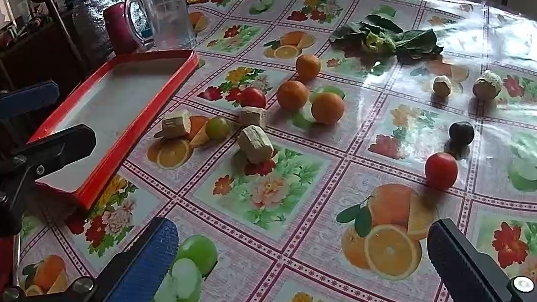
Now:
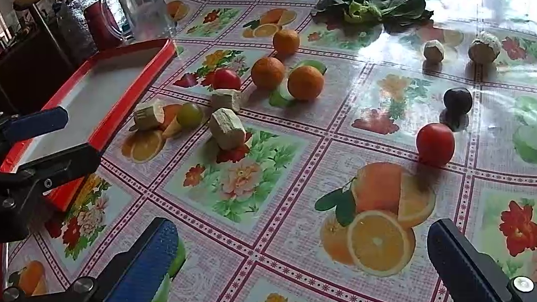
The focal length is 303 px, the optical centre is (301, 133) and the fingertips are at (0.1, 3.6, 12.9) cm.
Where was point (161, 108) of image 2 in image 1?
[188, 118]
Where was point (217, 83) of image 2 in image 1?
[245, 101]
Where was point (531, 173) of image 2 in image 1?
[521, 200]
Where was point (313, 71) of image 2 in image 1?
[335, 97]
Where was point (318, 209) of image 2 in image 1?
[340, 221]
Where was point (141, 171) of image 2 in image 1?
[169, 177]
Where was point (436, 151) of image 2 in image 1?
[442, 176]
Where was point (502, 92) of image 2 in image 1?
[500, 127]
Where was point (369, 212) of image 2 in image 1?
[383, 225]
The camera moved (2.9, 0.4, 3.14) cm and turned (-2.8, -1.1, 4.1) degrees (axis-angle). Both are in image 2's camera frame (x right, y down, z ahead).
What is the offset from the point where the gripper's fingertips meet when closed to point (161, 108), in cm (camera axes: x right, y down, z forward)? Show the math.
Same point in image 1: (188, 118)
Lens distortion: too large to triangulate
Depth ≈ 32.3 cm
Right of the camera ≈ -16.2 cm
Down from the camera ≈ -2.8 cm
From the fingertips = (right, down, depth) - fingertips = (-16.2, -2.8, 32.3) - (0.1, 3.6, 12.9) = (-16.3, -6.4, 19.4) cm
Is that point where the fingertips would close? no
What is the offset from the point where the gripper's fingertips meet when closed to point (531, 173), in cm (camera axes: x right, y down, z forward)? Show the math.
Same point in image 1: (521, 200)
Lens distortion: too large to triangulate
Depth ≈ 18.7 cm
Right of the camera ≈ 18.2 cm
Down from the camera ≈ 3.2 cm
From the fingertips = (right, down, depth) - fingertips = (18.2, 3.2, 18.7) - (0.1, 3.6, 12.9) = (18.1, -0.4, 5.8) cm
Is that point where the fingertips would close? no
